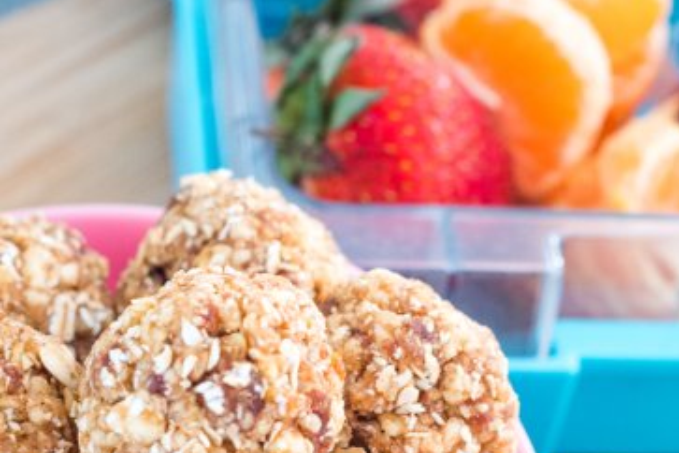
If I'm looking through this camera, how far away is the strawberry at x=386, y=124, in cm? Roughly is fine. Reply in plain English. The camera sees the strawberry at x=386, y=124 at a depth of 38 cm.
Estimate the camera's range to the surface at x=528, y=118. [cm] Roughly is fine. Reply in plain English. The surface at x=528, y=118 sits 41 cm from the camera.
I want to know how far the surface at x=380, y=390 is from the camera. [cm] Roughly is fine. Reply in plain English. The range from the camera to the surface at x=380, y=390 is 29 cm.
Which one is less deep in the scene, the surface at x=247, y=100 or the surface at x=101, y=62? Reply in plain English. In the depth comparison of the surface at x=247, y=100 and the surface at x=101, y=62, the closer one is the surface at x=247, y=100.
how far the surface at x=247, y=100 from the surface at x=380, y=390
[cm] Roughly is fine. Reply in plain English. The straight-line distance between the surface at x=247, y=100 and the surface at x=380, y=390 is 11 cm.
